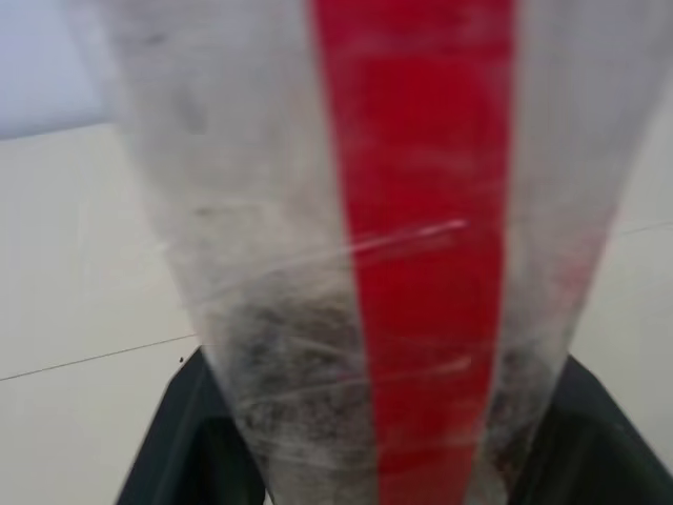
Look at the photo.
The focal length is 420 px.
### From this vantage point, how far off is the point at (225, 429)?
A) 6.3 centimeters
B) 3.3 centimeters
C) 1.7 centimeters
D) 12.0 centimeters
A

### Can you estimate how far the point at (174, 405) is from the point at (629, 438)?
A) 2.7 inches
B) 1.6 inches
A

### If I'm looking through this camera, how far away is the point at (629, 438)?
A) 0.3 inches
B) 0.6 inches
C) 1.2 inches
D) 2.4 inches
D

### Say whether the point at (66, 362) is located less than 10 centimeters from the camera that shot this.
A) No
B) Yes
A

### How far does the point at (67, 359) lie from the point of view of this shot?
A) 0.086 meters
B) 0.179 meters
B

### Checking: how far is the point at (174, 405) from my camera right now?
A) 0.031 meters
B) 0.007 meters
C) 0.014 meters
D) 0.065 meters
D

